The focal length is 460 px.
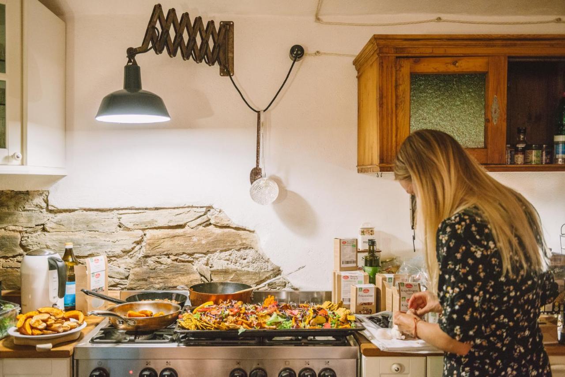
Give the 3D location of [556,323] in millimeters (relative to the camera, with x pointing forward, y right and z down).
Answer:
(2029, 1204, 595)

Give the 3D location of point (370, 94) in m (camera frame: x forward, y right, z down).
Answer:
(2.28, 0.43, -0.46)

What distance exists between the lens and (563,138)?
218cm

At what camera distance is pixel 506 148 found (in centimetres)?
220

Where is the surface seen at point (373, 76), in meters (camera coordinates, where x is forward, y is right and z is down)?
(2.21, 0.43, -0.54)

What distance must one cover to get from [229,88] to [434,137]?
4.52 feet

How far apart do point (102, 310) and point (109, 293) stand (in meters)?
0.42

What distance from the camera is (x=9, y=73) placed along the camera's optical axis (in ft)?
6.66

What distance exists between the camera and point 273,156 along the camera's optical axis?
255 centimetres

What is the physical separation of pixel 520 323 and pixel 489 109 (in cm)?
112

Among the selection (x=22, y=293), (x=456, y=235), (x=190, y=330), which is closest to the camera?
(x=456, y=235)

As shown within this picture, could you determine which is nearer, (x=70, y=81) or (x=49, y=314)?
(x=49, y=314)

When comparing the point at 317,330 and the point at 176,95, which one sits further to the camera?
the point at 176,95

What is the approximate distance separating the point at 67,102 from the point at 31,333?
1264 millimetres

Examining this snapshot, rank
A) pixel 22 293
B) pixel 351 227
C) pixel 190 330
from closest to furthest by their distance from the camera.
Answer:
pixel 190 330, pixel 22 293, pixel 351 227

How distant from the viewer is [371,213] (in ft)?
8.48

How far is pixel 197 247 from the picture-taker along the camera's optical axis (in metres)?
2.54

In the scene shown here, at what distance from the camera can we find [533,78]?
2.41m

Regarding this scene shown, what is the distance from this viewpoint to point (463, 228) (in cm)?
131

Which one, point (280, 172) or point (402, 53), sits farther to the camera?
point (280, 172)

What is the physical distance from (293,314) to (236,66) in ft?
4.47

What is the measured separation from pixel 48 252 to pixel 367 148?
1642 mm

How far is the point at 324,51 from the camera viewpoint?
2547 millimetres
